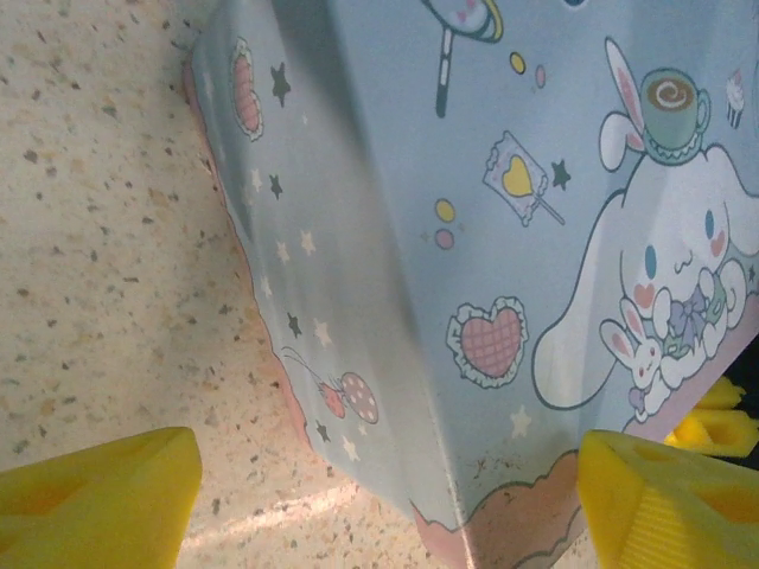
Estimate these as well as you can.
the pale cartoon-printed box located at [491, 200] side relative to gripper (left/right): right
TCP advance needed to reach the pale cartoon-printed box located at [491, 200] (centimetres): 0.6
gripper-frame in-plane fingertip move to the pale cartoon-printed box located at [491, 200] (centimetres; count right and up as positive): (1.7, 5.1)
